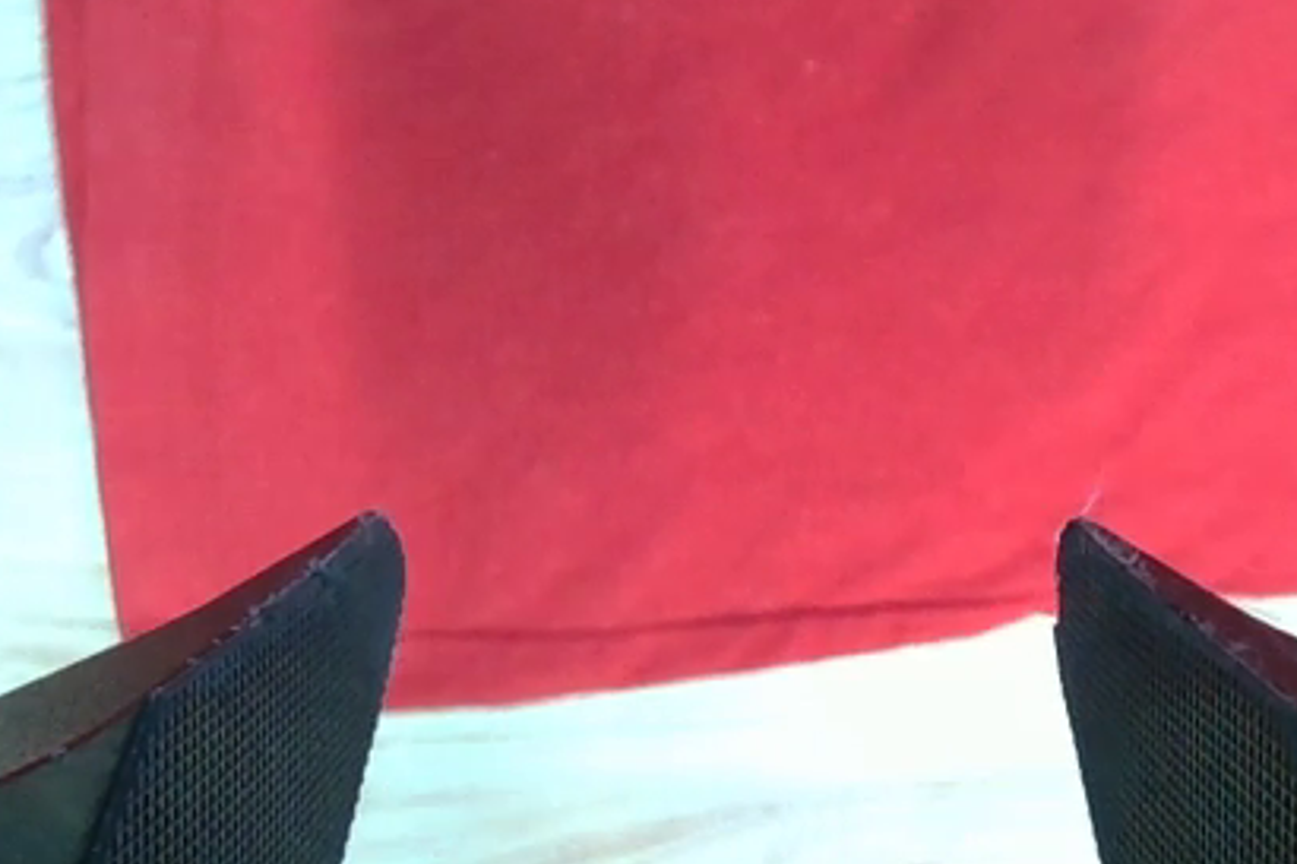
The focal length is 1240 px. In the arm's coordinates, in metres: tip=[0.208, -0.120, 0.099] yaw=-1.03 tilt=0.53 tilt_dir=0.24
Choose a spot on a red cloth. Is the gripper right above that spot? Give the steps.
Red cloth: pixel (735, 121)
Where the gripper would land: (644, 326)
Offset right in the picture ≈ 0.017 m
Offset up in the picture ≈ 0.038 m
Picture right, in the arm's axes = (cos(yaw), sin(yaw)) = (cos(-1.03), sin(-1.03)) = (0.515, -0.857)
Picture up, in the arm's axes = (-sin(yaw), cos(yaw)) = (0.857, 0.515)
Move = offset right × picture right + offset up × picture up = 0.017 × (0.515, -0.857) + 0.038 × (0.857, 0.515) = (0.041, 0.005) m
New position = tip + move = (0.208, -0.120) + (0.041, 0.005) = (0.249, -0.115) m
Length of the move = √(0.041² + 0.005²) = 0.041 m
Lined up (within 0.02 m)? 0.041 ≥ 0.02, so no
